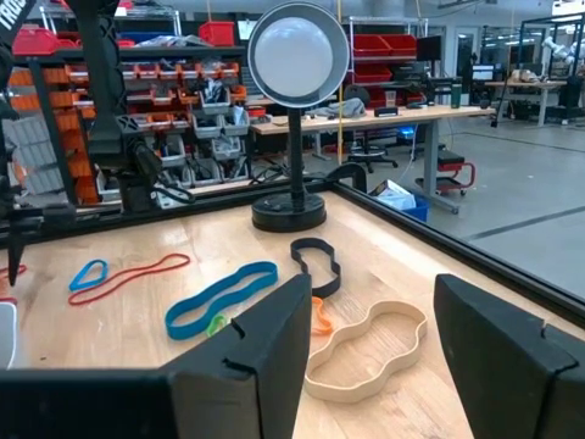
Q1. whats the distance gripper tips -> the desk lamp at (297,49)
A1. roughly 431mm

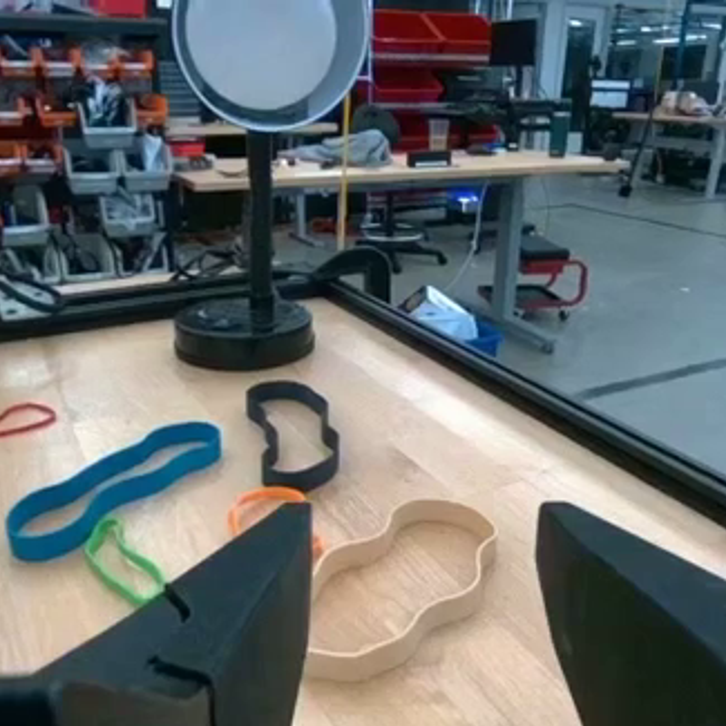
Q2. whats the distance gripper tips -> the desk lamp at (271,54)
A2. roughly 432mm

